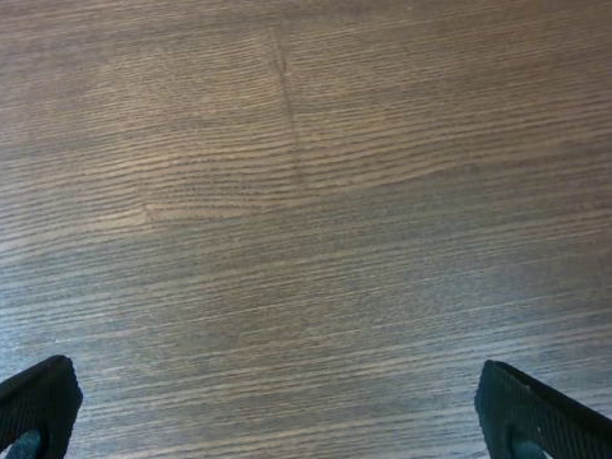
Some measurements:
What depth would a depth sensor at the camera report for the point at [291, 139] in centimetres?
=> 20.2 cm
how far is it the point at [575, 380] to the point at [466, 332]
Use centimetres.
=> 4.8 cm
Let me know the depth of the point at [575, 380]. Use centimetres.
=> 17.9 cm
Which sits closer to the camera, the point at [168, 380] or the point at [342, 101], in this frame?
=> the point at [168, 380]
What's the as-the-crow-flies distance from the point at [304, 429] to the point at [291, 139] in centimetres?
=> 12.9 cm
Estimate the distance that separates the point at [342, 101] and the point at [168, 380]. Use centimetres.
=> 15.3 cm
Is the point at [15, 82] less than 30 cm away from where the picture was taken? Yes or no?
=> yes
